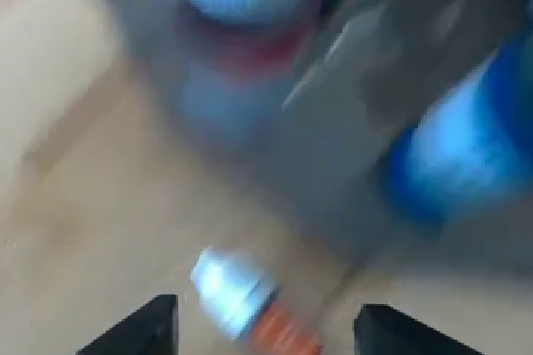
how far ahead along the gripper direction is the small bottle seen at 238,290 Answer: around 58 mm
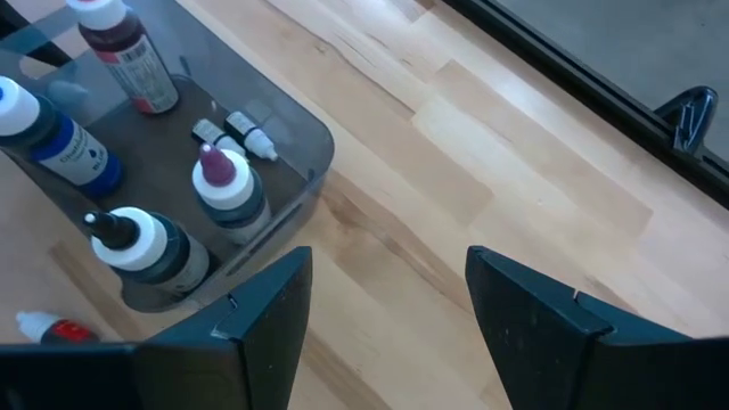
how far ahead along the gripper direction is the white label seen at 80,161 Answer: around 129 mm
